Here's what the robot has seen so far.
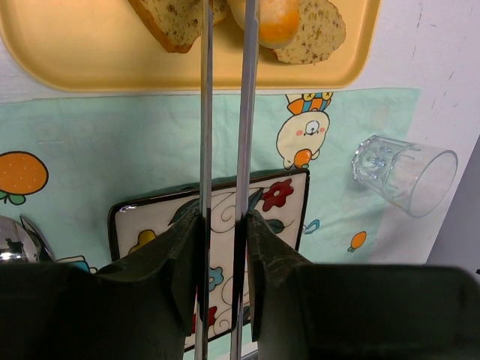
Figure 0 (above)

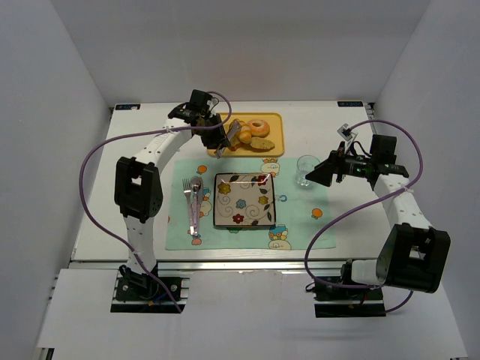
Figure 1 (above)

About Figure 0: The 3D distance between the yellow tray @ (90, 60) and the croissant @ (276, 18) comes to 13 centimeters.
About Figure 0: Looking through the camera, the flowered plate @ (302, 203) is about 34 centimeters away.
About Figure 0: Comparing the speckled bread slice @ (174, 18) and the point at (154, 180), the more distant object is the point at (154, 180).
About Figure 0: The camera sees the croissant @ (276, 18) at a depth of 19 centimeters.
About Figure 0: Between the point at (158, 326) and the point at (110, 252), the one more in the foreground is the point at (158, 326).
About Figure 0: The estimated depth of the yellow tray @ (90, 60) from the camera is 20 centimeters.
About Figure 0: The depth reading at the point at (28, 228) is 22 centimeters.
